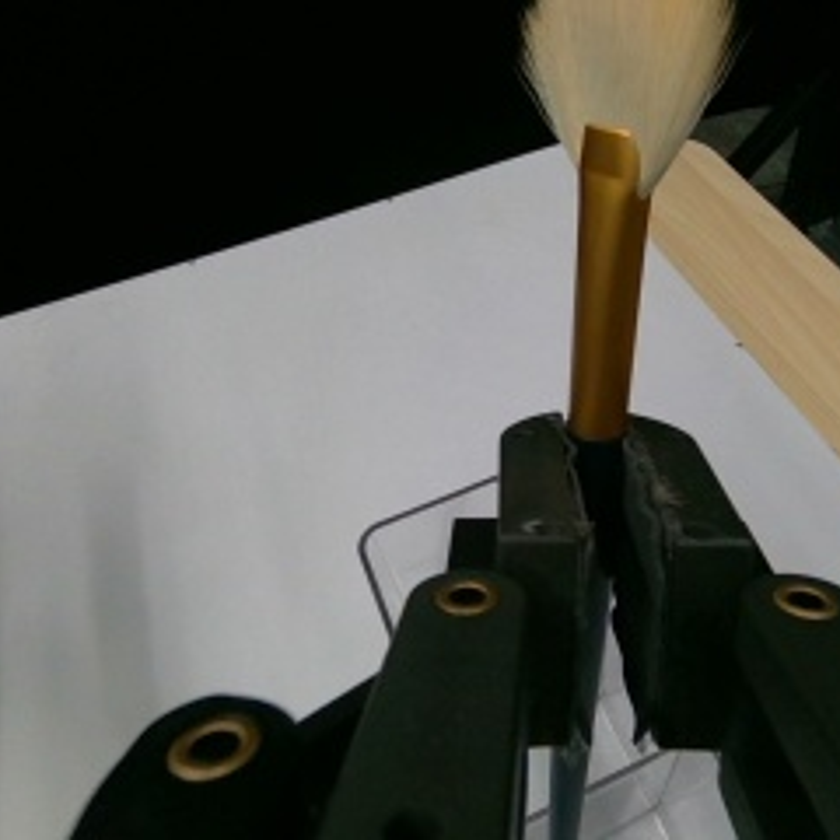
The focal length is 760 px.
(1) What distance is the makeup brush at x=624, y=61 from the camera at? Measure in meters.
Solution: 0.077m.
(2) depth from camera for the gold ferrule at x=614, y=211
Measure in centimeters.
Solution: 8.2cm.
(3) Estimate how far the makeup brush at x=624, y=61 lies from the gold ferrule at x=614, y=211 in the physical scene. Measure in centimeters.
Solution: 1.5cm.
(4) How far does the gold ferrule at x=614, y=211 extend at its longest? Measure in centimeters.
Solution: 3.7cm.
